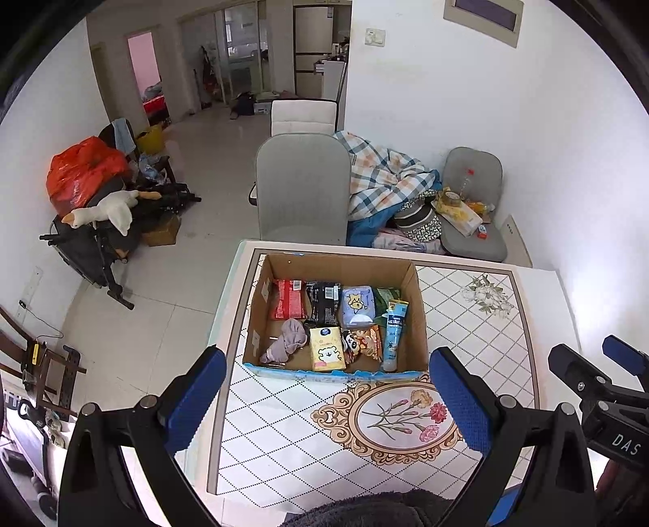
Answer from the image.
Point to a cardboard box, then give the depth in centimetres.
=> <418, 320>, 47.0 centimetres
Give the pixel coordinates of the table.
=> <479, 324>
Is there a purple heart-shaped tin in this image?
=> Nope.
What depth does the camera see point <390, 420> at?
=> 43.9 centimetres.
